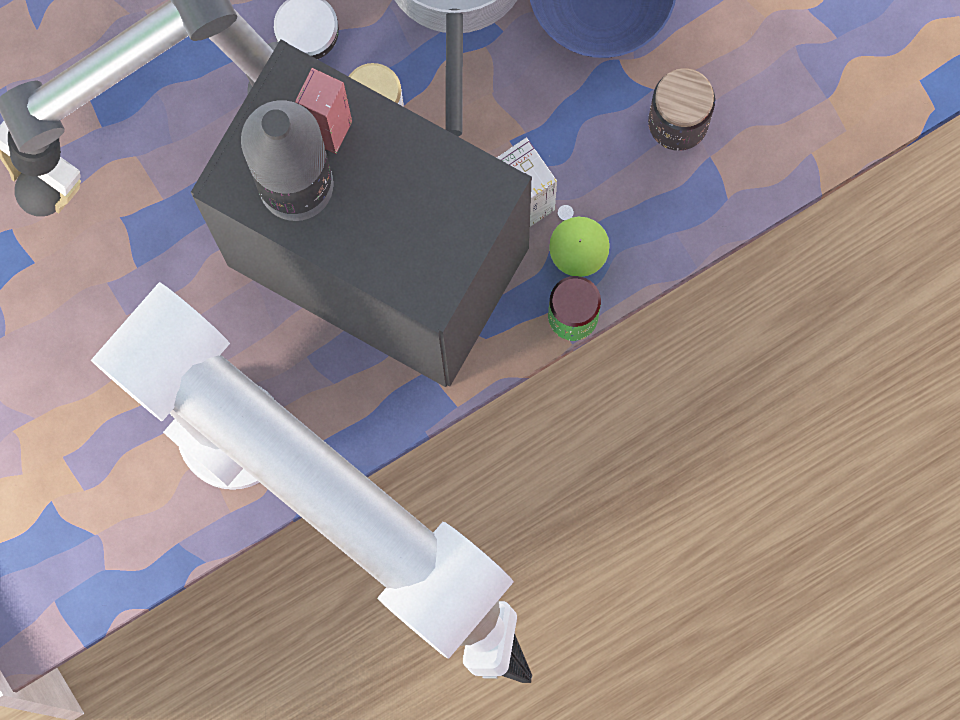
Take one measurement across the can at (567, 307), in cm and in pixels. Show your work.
True span: about 6.4 cm
Edges: (549, 306), (599, 310)
Span in pixels = sqrt((599 - 549)^2 + (310 - 306)^2) = 50 px
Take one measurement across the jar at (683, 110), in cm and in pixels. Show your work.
True span: about 7.8 cm
Edges: (652, 102), (711, 117)
Span in pixels = sqrt((711 - 652)^2 + (117 - 102)^2) = 61 px
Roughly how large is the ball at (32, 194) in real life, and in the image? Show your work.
True span: about 5.5 cm
Edges: (14, 188), (55, 203)
Span in pixels = sqrt((55 - 14)^2 + (203 - 188)^2) = 44 px
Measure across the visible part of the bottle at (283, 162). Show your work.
True span: about 8.4 cm
Edges: (251, 173), (324, 148)
Span in pixels = sqrt((324 - 251)^2 + (173 - 148)^2) = 77 px
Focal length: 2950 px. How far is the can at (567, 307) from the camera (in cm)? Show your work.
Depth = focal length * true span / span in pixels = 2950 * 6.4 / 50 = 377.6 cm
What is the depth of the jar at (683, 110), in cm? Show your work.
Depth = focal length * true span / span in pixels = 2950 * 7.8 / 61 = 377.2 cm
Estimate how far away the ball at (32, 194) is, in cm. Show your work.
Depth = focal length * true span / span in pixels = 2950 * 5.5 / 44 = 368.8 cm
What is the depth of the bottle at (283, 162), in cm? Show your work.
Depth = focal length * true span / span in pixels = 2950 * 8.4 / 77 = 321.8 cm
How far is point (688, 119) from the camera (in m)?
3.77
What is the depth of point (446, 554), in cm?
337.8
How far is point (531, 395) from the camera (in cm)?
449.2
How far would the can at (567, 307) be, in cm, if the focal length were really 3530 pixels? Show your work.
Depth = focal length * true span / span in pixels = 3530 * 6.4 / 50 = 451.8 cm
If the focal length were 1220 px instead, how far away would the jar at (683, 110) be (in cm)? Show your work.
Depth = focal length * true span / span in pixels = 1220 * 7.8 / 61 = 156.0 cm
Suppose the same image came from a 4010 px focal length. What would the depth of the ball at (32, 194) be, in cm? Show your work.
Depth = focal length * true span / span in pixels = 4010 * 5.5 / 44 = 501.2 cm
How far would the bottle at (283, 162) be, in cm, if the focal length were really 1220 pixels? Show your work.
Depth = focal length * true span / span in pixels = 1220 * 8.4 / 77 = 133.1 cm
